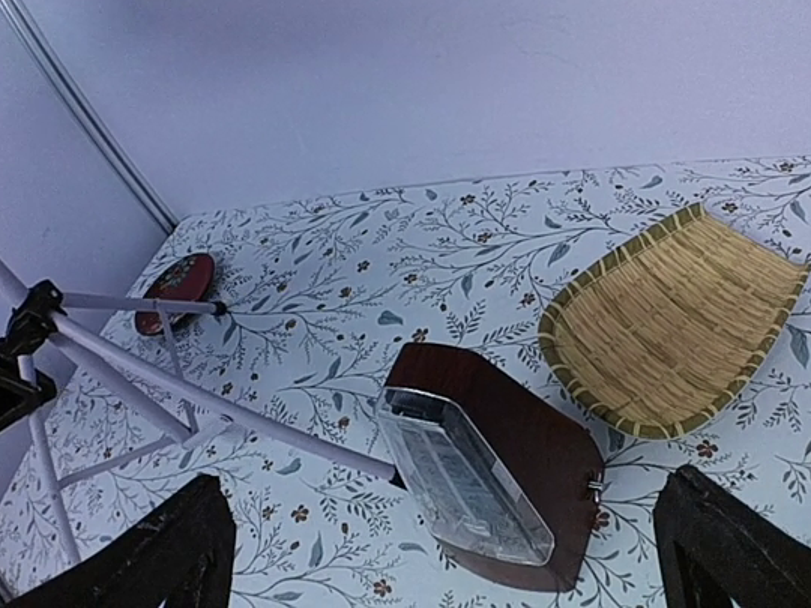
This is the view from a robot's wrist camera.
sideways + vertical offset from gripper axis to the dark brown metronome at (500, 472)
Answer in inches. right 1.0 in / down 3.6 in
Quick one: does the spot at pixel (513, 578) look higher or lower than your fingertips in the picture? lower
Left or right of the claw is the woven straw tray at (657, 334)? right
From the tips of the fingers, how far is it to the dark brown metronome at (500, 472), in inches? around 5.0 in
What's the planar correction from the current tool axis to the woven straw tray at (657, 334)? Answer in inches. right 6.9 in / down 5.5 in
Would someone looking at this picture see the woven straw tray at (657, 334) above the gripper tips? yes
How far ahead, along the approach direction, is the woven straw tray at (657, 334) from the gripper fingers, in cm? around 25.1 cm
